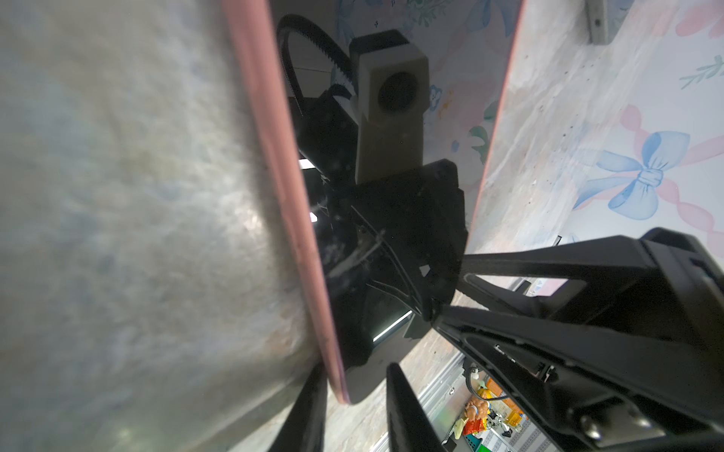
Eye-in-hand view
relative depth the point at 482,290 wrt the point at 137,225 (millimeters): 96
the point at 134,24 camera distance (millimeters): 32
farther-by the point at 505,206 vs the point at 239,401 (millimeters): 101
distance from camera to the point at 597,293 (millimeters): 112
the point at 628,352 camera depth (millimeters): 82
the point at 505,206–the point at 482,290 distance (millimeters): 69
